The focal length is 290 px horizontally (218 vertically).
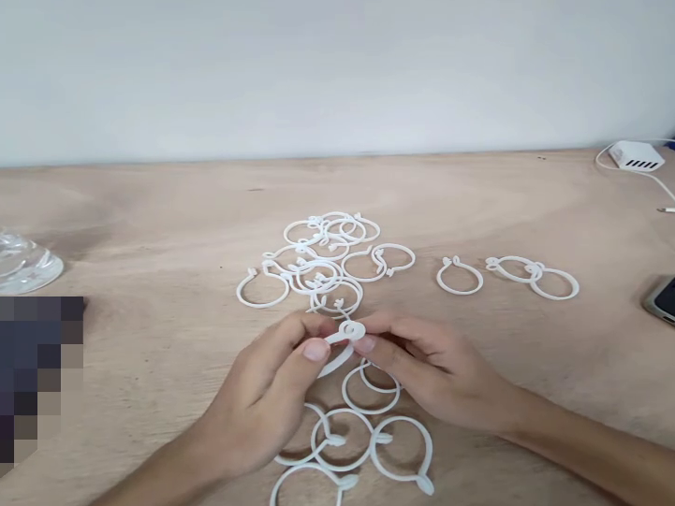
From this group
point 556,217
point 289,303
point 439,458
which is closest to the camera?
point 439,458

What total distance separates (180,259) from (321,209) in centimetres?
17.5

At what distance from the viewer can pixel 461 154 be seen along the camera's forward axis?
465 mm

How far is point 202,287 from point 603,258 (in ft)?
1.43

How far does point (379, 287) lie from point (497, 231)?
0.587 feet

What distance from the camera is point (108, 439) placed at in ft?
0.68

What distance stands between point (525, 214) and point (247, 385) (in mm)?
389

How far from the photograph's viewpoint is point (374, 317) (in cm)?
18.3

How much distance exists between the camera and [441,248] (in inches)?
12.43

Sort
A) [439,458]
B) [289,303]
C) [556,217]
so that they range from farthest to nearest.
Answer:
[556,217], [289,303], [439,458]

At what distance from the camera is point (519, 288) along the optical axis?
0.28 m

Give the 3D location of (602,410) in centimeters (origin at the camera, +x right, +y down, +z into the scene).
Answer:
(20.1, 15.9, 19.8)

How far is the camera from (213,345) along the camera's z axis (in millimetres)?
250

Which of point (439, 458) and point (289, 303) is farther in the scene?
point (289, 303)

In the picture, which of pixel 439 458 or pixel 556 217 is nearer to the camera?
pixel 439 458

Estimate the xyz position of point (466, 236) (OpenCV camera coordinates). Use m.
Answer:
(0.153, -0.027, 0.331)

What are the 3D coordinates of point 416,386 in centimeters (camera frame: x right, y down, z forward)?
(4.7, 10.4, 16.4)

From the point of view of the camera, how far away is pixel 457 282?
28.3cm

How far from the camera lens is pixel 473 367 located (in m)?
0.17

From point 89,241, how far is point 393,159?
0.42 metres

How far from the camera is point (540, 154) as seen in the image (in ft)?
1.52

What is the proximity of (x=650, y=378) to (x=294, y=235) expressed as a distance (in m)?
0.37
